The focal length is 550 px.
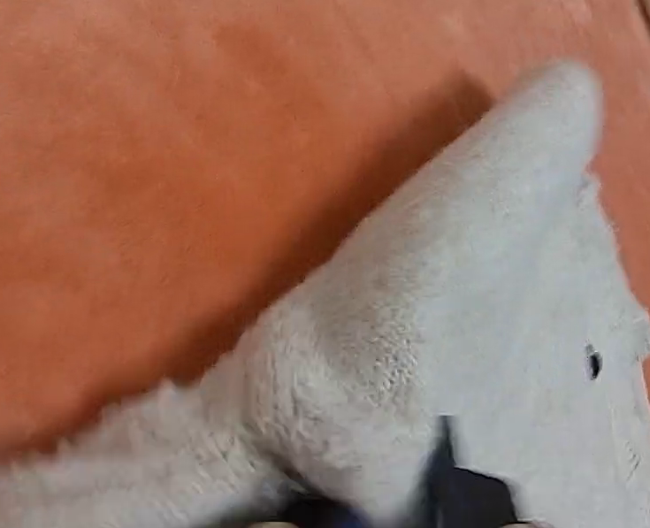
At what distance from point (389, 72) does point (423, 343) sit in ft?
0.339

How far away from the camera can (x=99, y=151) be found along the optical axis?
106 millimetres

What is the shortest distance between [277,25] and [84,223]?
0.079 meters

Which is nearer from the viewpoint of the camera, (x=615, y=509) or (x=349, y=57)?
(x=349, y=57)

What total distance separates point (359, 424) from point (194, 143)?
72 millimetres

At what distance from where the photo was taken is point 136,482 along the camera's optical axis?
8.9cm

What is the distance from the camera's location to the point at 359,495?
0.092 metres

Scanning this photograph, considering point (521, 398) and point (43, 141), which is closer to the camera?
point (43, 141)

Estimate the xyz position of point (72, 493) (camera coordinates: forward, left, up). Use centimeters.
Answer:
(8.3, 4.6, -3.9)

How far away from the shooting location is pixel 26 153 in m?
0.095

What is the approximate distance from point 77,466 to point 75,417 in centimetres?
1.1

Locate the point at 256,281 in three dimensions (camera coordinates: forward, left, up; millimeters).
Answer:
(129, 16, -4)

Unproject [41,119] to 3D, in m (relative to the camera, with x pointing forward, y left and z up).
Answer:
(0.098, 0.058, 0.029)

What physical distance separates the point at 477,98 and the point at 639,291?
20.8 centimetres

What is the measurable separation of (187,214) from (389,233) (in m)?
0.046

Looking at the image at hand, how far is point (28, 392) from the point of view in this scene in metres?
0.090

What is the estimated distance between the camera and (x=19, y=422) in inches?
3.43

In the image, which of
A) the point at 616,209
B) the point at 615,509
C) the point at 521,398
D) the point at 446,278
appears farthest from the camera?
the point at 616,209

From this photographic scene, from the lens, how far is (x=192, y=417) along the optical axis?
9.9cm

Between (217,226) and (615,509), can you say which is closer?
(217,226)

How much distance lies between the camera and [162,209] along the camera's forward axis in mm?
115

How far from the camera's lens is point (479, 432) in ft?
0.564

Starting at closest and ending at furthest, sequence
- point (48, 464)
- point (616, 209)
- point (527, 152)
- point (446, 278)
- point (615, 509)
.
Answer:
point (48, 464) < point (446, 278) < point (527, 152) < point (615, 509) < point (616, 209)
